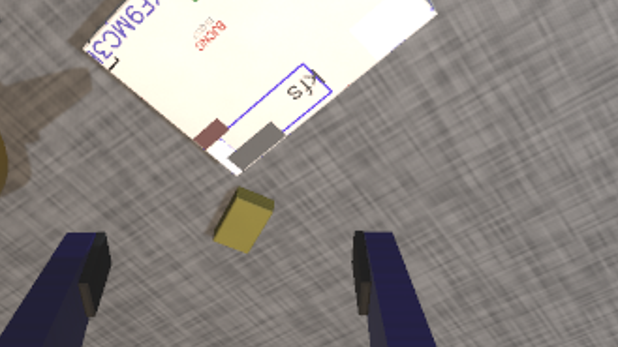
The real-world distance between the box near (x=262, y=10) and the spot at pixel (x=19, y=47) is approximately 11.6cm.
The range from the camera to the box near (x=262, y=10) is 25.6cm.
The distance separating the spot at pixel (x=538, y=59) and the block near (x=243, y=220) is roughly 15.8cm.
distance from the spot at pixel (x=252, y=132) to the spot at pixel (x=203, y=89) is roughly 2.9cm
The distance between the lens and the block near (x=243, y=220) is 33.1cm.
